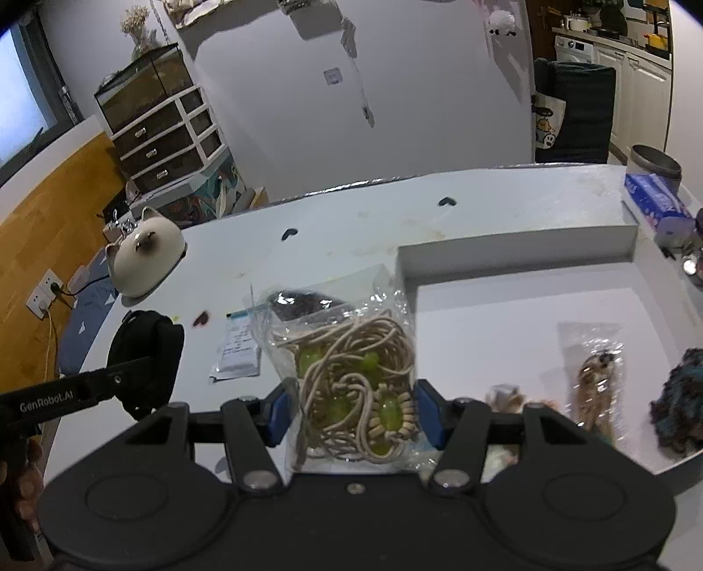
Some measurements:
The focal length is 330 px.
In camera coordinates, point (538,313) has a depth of 0.309 m.
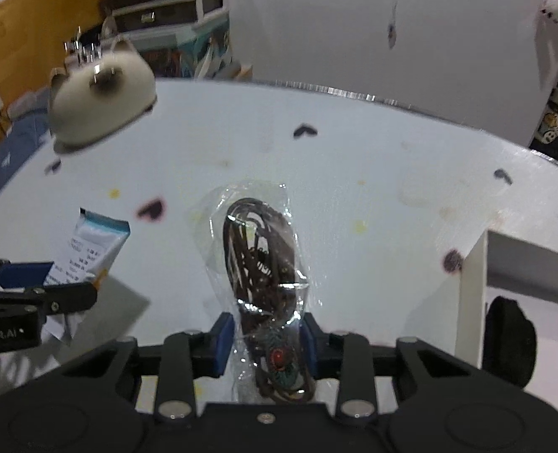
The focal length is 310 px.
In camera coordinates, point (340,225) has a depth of 0.274 m.
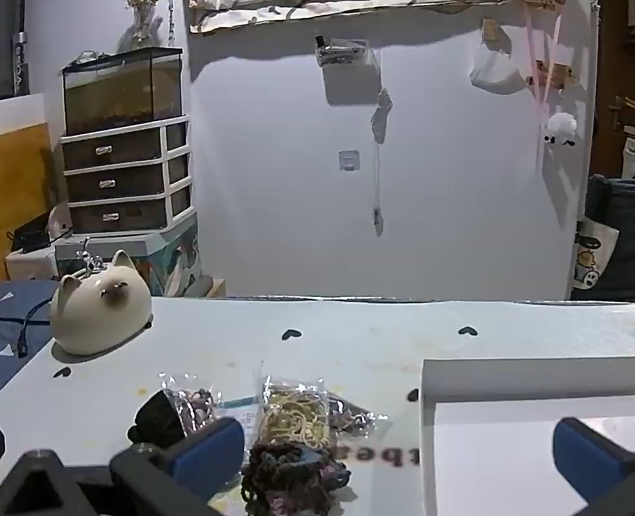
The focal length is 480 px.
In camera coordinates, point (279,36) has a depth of 1.219 m.
